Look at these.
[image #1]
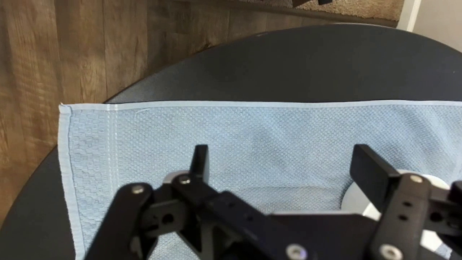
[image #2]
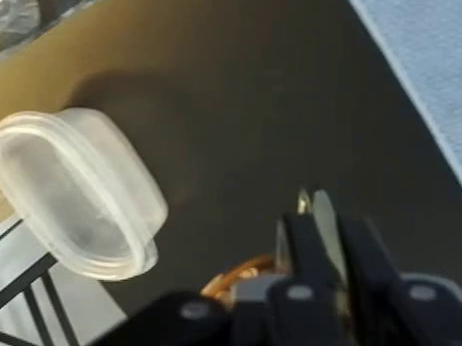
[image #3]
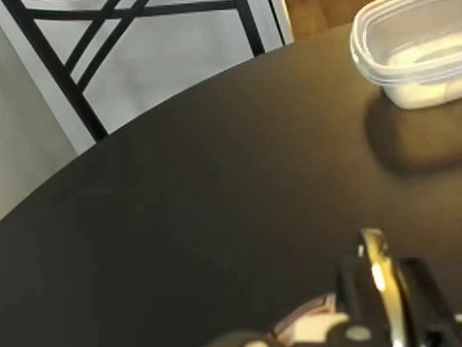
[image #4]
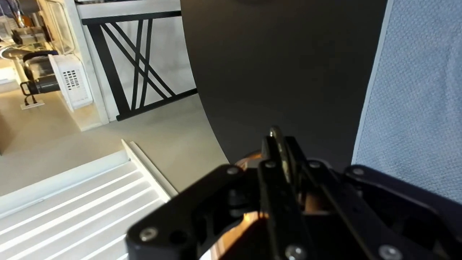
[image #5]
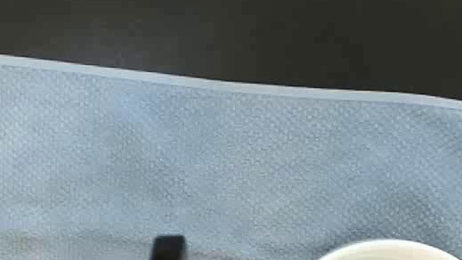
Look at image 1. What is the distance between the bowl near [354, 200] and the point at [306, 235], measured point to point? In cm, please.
Estimated: 35.1 cm.
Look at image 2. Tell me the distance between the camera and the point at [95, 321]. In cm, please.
About 172.8 cm.
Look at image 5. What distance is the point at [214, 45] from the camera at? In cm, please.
The camera is 47.0 cm from the point at [214, 45].
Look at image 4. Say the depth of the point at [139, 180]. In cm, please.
Roughly 114.9 cm.
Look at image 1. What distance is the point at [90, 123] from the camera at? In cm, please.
Depth: 31.5 cm.
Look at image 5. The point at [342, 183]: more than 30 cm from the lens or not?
Yes.
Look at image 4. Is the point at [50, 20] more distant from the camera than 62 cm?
Yes.
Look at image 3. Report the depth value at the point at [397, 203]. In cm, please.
63.4 cm or so.
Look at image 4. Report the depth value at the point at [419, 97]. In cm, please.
About 34.5 cm.
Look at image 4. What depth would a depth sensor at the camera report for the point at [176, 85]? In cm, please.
Looks like 175.1 cm.
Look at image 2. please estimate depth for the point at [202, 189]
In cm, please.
Its depth is about 60.5 cm.
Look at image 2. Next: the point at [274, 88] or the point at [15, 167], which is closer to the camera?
Pretty sure it's the point at [274, 88].
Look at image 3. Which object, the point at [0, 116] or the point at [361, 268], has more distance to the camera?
I think the point at [0, 116].
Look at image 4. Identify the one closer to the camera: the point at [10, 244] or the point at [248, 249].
The point at [248, 249] is closer.
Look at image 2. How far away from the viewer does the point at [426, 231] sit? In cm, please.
It's 47.4 cm away.
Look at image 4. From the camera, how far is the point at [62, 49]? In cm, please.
149.3 cm.
